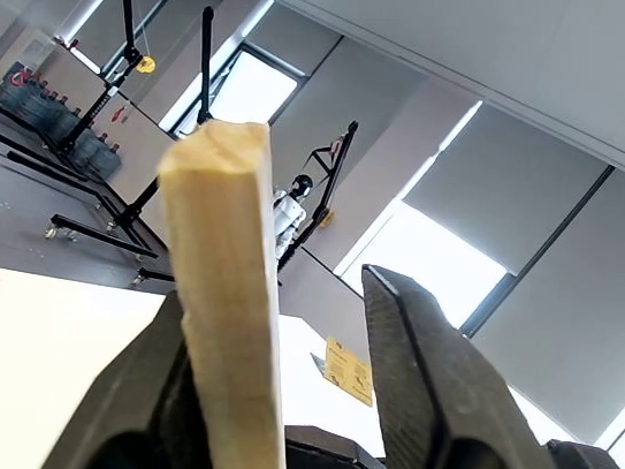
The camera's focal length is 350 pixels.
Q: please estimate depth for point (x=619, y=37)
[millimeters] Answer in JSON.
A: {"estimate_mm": 1597}
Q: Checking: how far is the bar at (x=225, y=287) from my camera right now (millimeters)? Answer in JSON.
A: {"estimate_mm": 57}
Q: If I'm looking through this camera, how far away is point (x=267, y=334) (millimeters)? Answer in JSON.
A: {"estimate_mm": 60}
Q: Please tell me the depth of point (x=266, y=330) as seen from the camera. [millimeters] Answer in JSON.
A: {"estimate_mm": 60}
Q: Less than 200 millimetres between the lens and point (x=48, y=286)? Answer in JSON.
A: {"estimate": false}
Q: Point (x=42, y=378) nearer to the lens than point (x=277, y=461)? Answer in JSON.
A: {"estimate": false}
